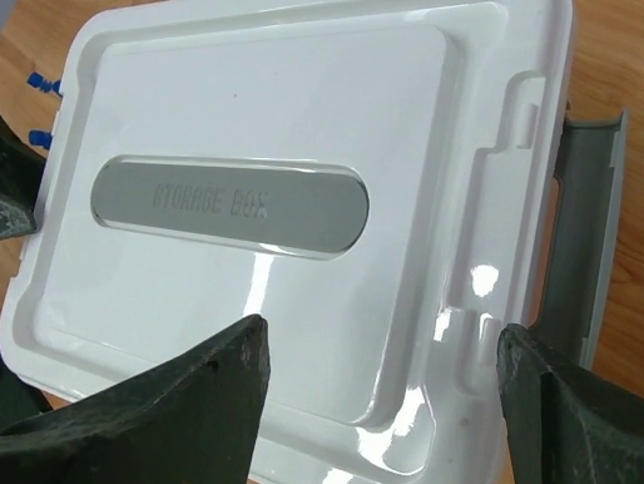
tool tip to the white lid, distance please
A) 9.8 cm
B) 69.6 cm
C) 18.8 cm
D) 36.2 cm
A
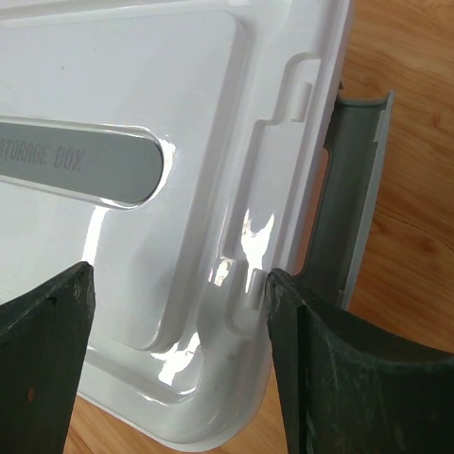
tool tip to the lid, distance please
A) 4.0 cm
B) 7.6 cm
B
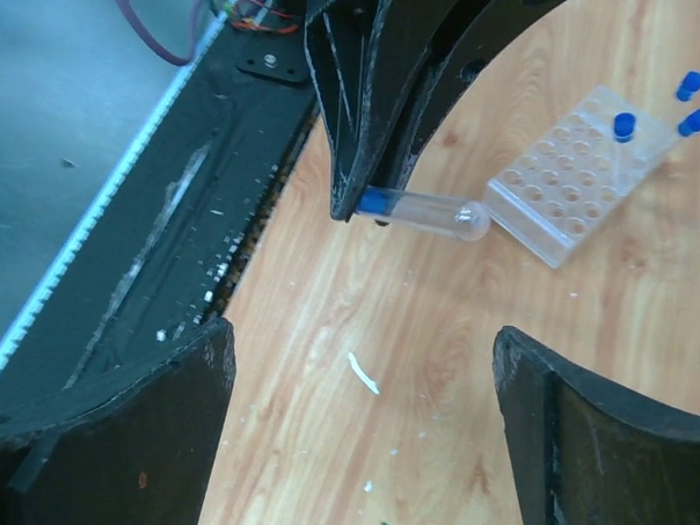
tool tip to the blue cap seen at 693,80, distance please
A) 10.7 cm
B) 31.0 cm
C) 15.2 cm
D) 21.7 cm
B
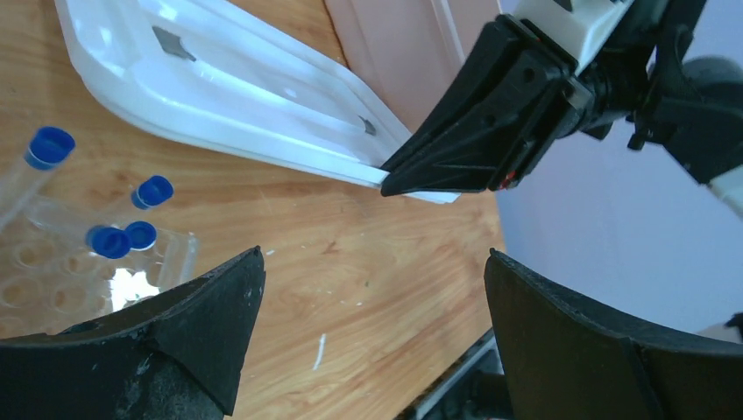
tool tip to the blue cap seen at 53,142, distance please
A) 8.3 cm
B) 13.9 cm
B
